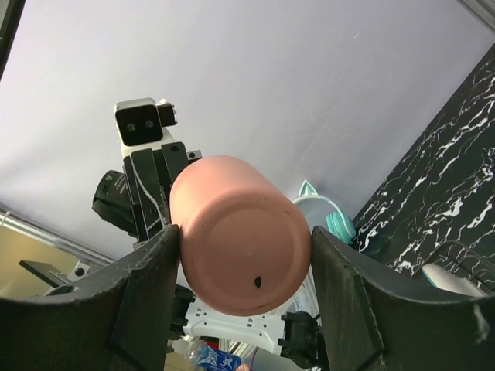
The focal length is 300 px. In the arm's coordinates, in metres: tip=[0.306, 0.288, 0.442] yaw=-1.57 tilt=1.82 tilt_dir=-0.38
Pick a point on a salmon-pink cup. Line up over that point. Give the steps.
Salmon-pink cup: pixel (246, 236)
Spot straight below the gripper: (246, 228)
Gap right in the picture ≈ 0.005 m
Gap up in the picture ≈ -0.017 m
Picture right, in the arm's axes = (cos(yaw), sin(yaw)) = (cos(-1.57), sin(-1.57)) = (0.001, -1.000)
Picture up, in the arm's axes = (-sin(yaw), cos(yaw)) = (1.000, 0.001)
Move = gap right × picture right + gap up × picture up = 0.005 × (0.001, -1.000) + (-0.017) × (1.000, 0.001) = (-0.017, -0.005) m
Target = tip + move = (0.306, 0.288) + (-0.017, -0.005) = (0.289, 0.283) m
Length of the move = √((-0.017)² + (-0.005)²) = 0.018 m
Already lined up (within 0.02 m)? 0.018 < 0.02, so yes
